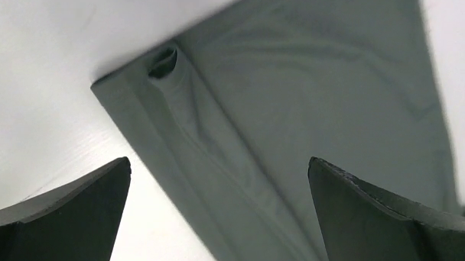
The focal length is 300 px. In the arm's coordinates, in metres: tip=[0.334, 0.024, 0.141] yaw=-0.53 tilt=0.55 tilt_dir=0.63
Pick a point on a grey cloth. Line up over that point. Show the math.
Grey cloth: pixel (313, 67)
Going straight down, the gripper lands at: (186, 96)
Error right in the image ≈ 0.119 m
Error up in the image ≈ 0.021 m
Image right, in the arm's axes = (cos(yaw), sin(yaw)) = (cos(-0.53), sin(-0.53)) = (0.863, -0.506)
Image up, in the arm's axes = (-sin(yaw), cos(yaw)) = (0.506, 0.863)
Move = error right × image right + error up × image up = 0.119 × (0.863, -0.506) + 0.021 × (0.506, 0.863) = (0.113, -0.042) m
Goal = tip + move = (0.334, 0.024) + (0.113, -0.042) = (0.447, -0.018) m
Length of the move = √(0.113² + (-0.042)²) = 0.121 m
Lined up before moving (within 0.02 m)? 0.121 ≥ 0.02, so no
